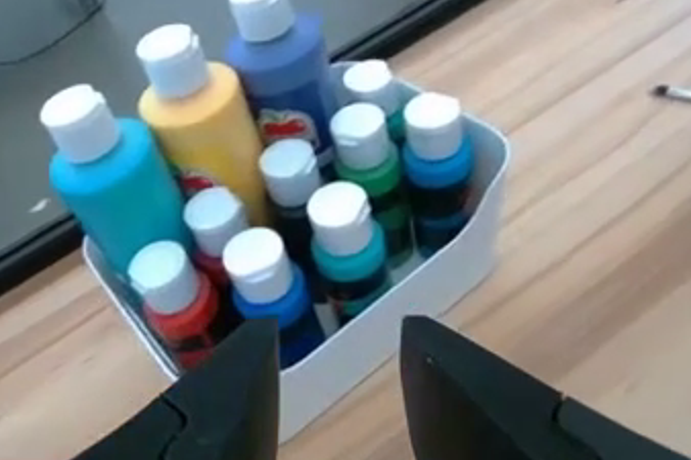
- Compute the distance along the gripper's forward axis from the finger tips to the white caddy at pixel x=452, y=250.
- About 0.204 m along the axis.
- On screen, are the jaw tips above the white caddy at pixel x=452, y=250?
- No.
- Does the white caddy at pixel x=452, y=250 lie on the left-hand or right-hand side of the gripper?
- Right, no doubt.
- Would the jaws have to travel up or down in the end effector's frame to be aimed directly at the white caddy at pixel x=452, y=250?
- The gripper should go down.
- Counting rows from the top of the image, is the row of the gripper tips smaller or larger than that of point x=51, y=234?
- The row number is larger for the gripper tips.
